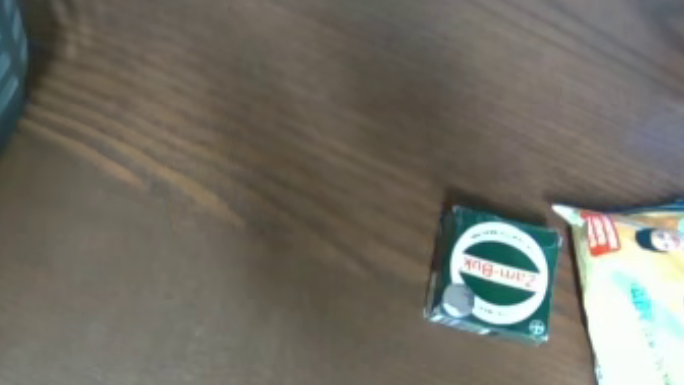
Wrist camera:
How wide is the green packet, so I know how far to open the claw? Report lengths in meters. Tell me briefly.
=> The green packet is approximately 0.065 metres in width.
What's the depth to the green packet? Report lengths in meters. Use a full sentence.
=> The camera's distance to the green packet comes out to 0.359 metres.
